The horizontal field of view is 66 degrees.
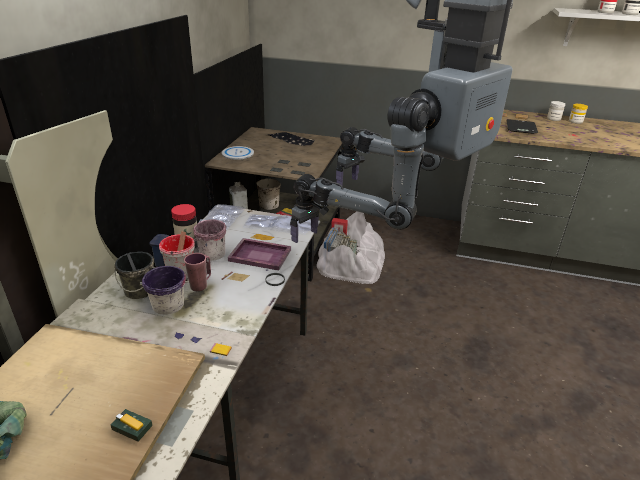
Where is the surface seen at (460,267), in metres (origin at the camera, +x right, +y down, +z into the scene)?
(0.938, 0.184, 3.277)

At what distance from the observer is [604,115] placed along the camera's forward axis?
3185 mm

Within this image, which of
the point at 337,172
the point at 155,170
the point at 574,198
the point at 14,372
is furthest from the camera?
the point at 574,198

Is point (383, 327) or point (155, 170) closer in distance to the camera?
point (155, 170)

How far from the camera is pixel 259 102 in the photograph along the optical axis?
361.4cm

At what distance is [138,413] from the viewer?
1.341 meters

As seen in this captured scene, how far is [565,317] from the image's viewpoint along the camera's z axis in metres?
2.864

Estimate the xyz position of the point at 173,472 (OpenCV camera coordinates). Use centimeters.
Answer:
(-36.3, 57.7, 121.8)

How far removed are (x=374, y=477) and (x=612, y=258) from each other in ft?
6.887

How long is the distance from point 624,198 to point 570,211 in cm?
28.8

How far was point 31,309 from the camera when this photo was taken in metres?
1.768

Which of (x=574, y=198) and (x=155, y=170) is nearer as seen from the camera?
(x=155, y=170)

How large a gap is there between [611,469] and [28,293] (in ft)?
7.829

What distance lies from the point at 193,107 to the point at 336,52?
1.259 metres

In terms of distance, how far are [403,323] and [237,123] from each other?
170.0 cm

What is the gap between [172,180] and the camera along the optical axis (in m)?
2.570

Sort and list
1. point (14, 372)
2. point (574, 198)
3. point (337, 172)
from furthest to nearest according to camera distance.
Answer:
point (574, 198) → point (337, 172) → point (14, 372)

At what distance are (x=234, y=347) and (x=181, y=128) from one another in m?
1.425

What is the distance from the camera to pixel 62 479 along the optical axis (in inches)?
46.18

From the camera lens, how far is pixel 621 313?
9.548 ft

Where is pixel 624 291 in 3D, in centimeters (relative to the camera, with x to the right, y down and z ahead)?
(192.3, 32.5, 309.9)

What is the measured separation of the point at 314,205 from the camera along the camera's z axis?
5.924 feet
